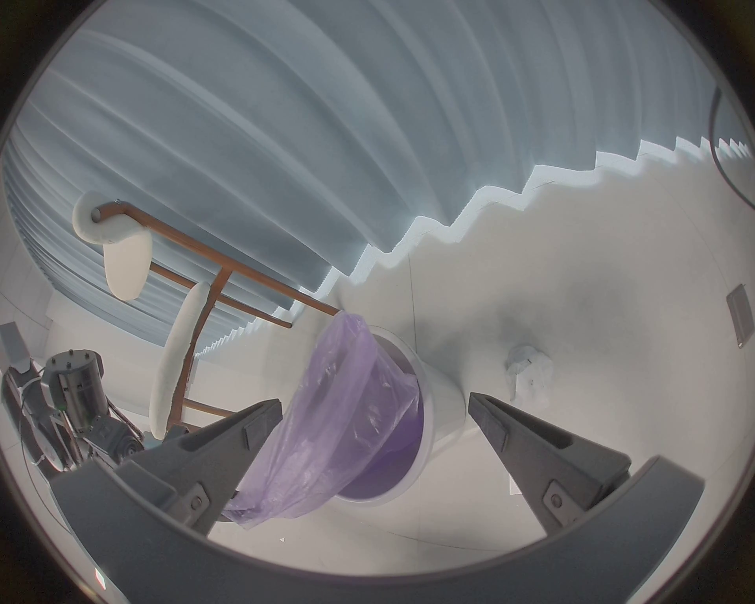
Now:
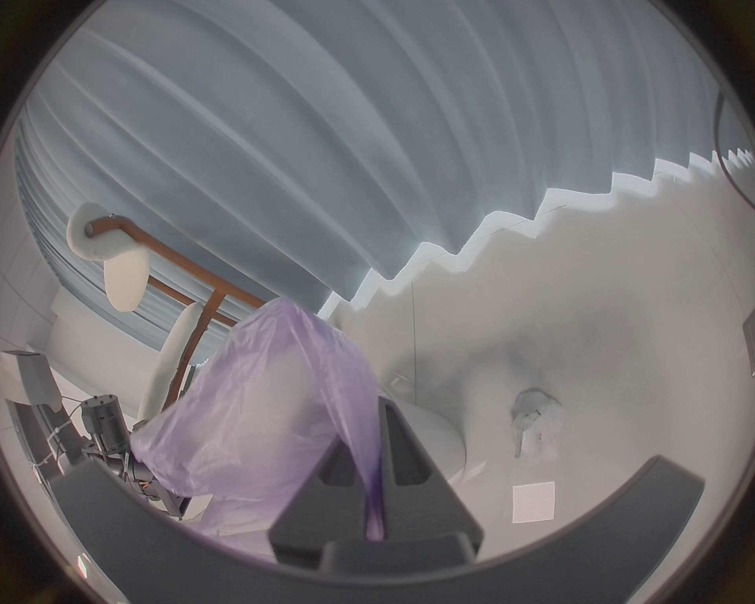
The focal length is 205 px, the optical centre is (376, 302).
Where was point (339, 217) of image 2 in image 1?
[339, 194]
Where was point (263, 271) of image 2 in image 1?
[264, 251]
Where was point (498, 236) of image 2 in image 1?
[488, 209]
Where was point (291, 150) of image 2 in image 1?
[294, 131]
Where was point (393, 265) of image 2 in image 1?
[390, 239]
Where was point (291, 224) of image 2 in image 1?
[292, 202]
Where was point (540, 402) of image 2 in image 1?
[531, 353]
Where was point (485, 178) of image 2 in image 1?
[476, 155]
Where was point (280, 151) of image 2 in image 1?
[284, 132]
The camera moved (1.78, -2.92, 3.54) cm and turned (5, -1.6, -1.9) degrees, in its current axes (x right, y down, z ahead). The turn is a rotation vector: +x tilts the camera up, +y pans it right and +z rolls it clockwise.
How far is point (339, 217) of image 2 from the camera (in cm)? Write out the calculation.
Same point in image 1: (339, 194)
Lens distortion: too large to triangulate
Depth by eye ≈ 43.8 cm
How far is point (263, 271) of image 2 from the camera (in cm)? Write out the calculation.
Same point in image 1: (264, 251)
Lens distortion: too large to triangulate
Depth by eye ≈ 63.6 cm
